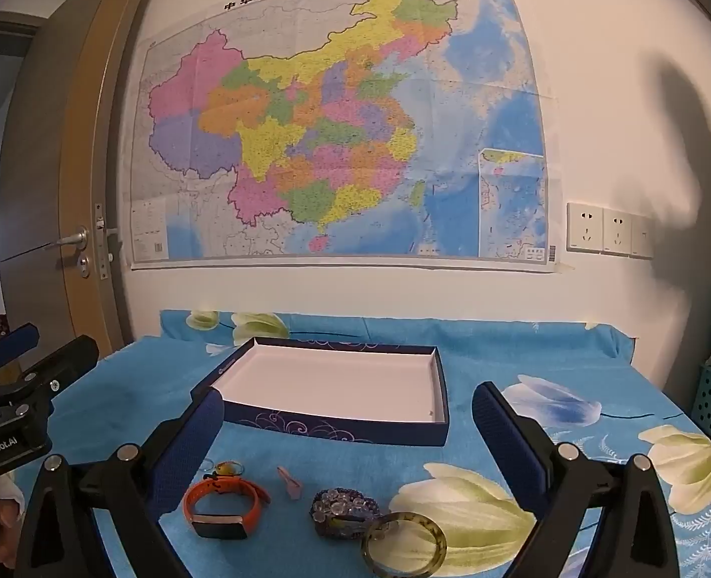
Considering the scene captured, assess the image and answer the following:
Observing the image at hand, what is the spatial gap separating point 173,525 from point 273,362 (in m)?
0.31

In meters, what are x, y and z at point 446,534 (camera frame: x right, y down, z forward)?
(0.071, 0.184, 0.169)

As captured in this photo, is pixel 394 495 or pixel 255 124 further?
pixel 255 124

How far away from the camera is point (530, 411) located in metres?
0.31

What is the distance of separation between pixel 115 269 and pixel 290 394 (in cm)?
60.8

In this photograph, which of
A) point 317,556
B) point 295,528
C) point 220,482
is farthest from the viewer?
point 220,482

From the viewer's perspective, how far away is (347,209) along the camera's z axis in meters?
0.51

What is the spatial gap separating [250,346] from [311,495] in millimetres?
304

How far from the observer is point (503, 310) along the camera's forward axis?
1.656 feet

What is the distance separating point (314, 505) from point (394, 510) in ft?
0.21

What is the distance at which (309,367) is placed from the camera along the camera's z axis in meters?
0.45

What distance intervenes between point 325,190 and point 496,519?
51.5 centimetres

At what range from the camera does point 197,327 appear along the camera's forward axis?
0.58 metres

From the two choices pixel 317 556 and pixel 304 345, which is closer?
pixel 317 556

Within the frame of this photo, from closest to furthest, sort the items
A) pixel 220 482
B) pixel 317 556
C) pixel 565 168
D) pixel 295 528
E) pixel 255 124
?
pixel 317 556, pixel 295 528, pixel 220 482, pixel 565 168, pixel 255 124

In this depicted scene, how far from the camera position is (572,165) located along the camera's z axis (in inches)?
16.78

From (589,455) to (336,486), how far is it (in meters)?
0.26

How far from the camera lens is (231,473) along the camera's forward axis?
22.4 centimetres

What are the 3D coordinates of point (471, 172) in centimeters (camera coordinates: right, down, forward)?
(19.5, -19.8, 46.6)

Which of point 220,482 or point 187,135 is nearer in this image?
point 220,482

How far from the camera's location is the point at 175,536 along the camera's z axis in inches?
5.88

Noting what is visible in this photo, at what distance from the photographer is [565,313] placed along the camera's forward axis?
48.3cm

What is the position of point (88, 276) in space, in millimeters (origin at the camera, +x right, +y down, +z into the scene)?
(-586, -37, 484)
